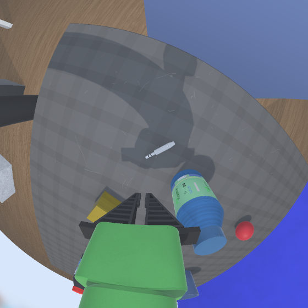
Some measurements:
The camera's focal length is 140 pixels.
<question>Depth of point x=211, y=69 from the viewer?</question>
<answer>I'd say 142 mm.</answer>
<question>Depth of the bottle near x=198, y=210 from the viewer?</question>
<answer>I'd say 111 mm.</answer>
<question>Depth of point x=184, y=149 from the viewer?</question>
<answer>I'd say 176 mm.</answer>
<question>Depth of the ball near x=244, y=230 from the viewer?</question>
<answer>I'd say 195 mm.</answer>
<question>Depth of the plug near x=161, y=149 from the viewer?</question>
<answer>I'd say 170 mm.</answer>
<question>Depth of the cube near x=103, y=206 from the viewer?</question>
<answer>I'd say 170 mm.</answer>
